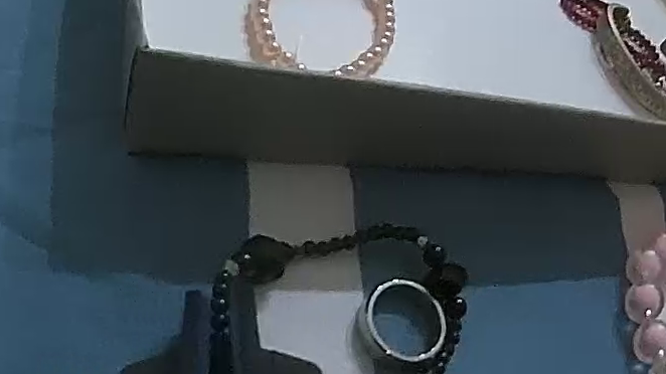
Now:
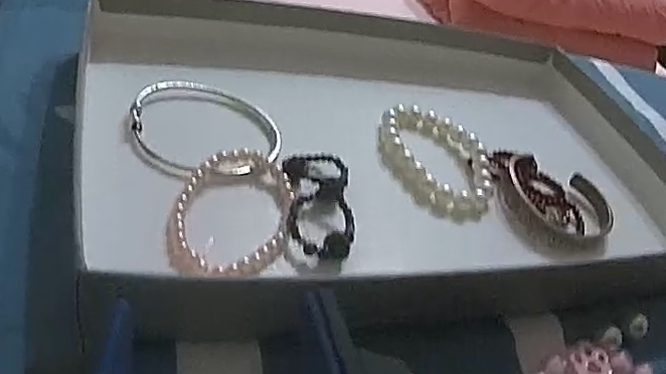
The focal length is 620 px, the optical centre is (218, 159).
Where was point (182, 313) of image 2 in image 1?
[267, 119]
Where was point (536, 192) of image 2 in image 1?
[632, 47]
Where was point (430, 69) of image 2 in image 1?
out of view
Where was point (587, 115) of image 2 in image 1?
out of view
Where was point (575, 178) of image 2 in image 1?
out of view
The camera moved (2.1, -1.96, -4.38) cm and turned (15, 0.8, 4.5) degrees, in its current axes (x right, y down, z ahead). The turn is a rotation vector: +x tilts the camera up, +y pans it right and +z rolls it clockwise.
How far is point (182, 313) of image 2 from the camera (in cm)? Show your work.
Match in image 1: (267, 119)
Lens distortion: small
Corrected for the turn = (267, 119) rotated by (-15, -0.8, -4.5) degrees = (262, 279)
Parallax in x = 262 - 182 = 80 px
Pixels from centre = 262 - 218 = 44 px
Depth = (focal length × move right - pixels from centre × move ahead) / parallax = (620 × 2.1 - 44 × (-4.38)) / 80 = (1302 - (-192.72)) / 80 = 1494.72 / 80 = 18.7 cm
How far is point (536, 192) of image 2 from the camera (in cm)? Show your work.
Match in image 1: (632, 47)
Lens distortion: too large to triangulate
Depth ≈ 29.4 cm
